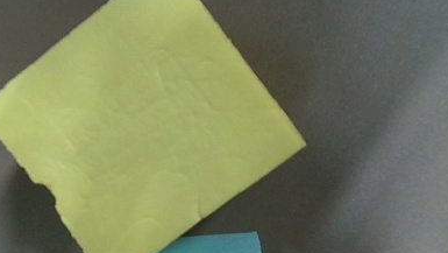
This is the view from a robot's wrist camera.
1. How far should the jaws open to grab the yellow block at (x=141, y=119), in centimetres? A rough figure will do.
6
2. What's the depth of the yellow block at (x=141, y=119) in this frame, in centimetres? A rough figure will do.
11
